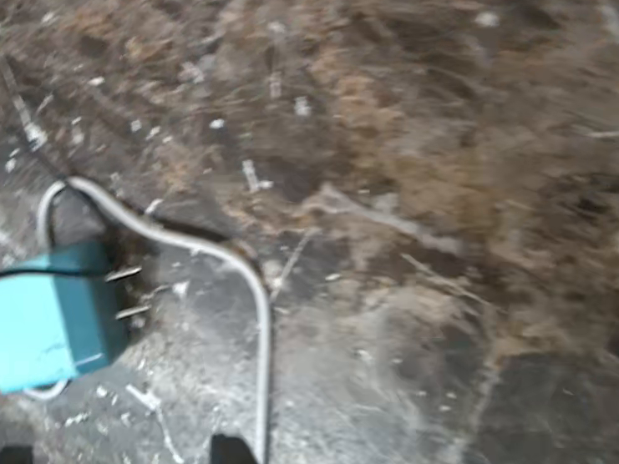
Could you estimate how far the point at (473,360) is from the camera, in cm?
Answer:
~19.6 cm.
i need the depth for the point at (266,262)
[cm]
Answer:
~20.0 cm.
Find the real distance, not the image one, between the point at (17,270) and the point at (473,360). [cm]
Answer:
~14.4 cm.
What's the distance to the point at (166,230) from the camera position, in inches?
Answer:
~7.7 in.
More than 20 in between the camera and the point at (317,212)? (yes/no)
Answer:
No.
